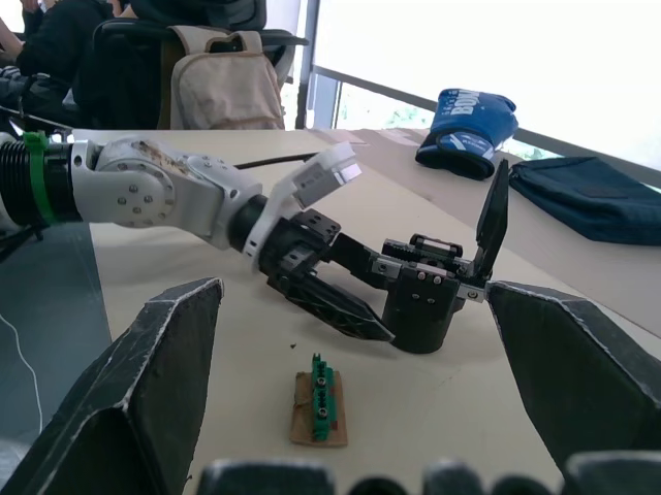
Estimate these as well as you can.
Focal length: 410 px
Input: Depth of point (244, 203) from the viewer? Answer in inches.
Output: 11.7
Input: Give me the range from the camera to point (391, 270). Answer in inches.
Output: 11.0
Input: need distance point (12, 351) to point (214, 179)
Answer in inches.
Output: 6.5
